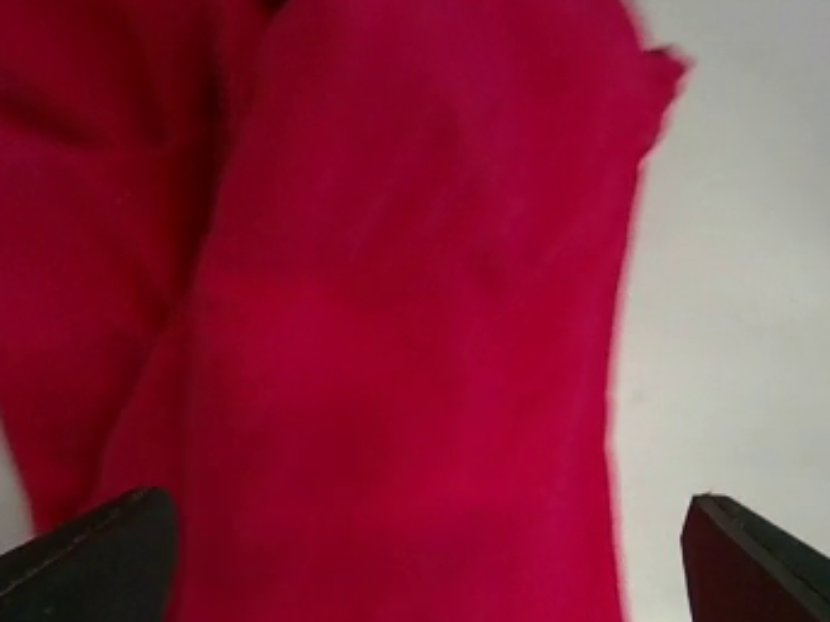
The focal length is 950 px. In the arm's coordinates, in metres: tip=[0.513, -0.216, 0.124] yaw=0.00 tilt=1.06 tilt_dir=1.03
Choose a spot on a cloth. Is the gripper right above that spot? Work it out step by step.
Cloth: at (289, 185)
Going straight down, the gripper lands at: (302, 489)
Gap right in the picture ≈ -0.015 m
Gap up in the picture ≈ 0.051 m
Picture right, in the arm's axes = (cos(yaw), sin(yaw)) = (cos(0.00), sin(0.00)) = (1.000, 0.000)
Picture up, in the arm's axes = (-sin(yaw), cos(yaw)) = (0.000, 1.000)
Move = gap right × picture right + gap up × picture up = -0.015 × (1.000, 0.000) + 0.051 × (0.000, 1.000) = (-0.015, 0.051) m
Target = tip + move = (0.513, -0.216) + (-0.015, 0.051) = (0.498, -0.165) m
Length of the move = √((-0.015)² + 0.051²) = 0.053 m
Lined up (within 0.02 m)? 0.053 ≥ 0.02, so no
